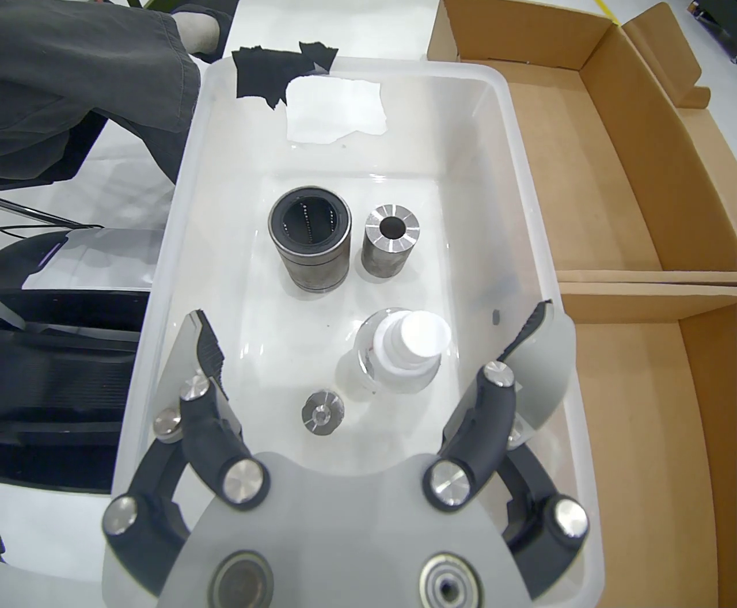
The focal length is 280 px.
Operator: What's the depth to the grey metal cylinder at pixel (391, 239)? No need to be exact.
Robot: 20 cm.
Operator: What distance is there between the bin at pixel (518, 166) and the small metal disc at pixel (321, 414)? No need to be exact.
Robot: 18 cm.
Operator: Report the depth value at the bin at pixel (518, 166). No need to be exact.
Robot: 15 cm.
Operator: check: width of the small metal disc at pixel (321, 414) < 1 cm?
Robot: No.
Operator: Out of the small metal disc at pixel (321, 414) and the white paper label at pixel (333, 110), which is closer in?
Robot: The small metal disc.
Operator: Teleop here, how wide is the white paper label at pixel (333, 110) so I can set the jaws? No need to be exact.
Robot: 5 cm.
